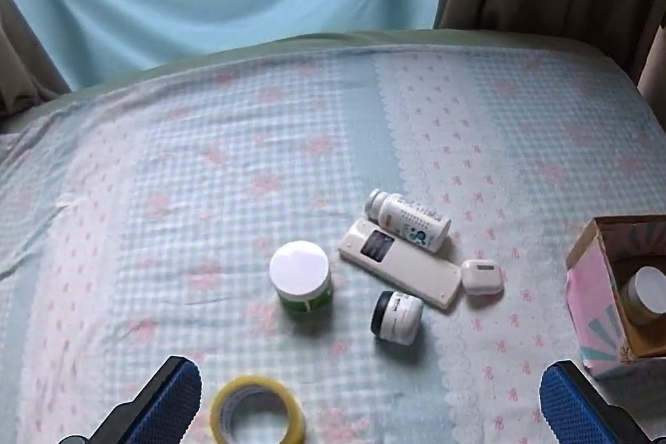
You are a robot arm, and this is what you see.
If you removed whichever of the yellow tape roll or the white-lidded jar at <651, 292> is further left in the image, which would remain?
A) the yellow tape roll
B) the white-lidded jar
B
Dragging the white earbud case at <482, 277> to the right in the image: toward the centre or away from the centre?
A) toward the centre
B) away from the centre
B
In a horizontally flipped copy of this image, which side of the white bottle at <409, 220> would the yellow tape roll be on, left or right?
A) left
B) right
B
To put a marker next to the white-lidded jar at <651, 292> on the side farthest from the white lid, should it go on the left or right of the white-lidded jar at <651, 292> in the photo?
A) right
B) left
A
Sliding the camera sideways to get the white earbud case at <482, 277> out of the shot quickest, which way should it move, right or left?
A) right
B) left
B
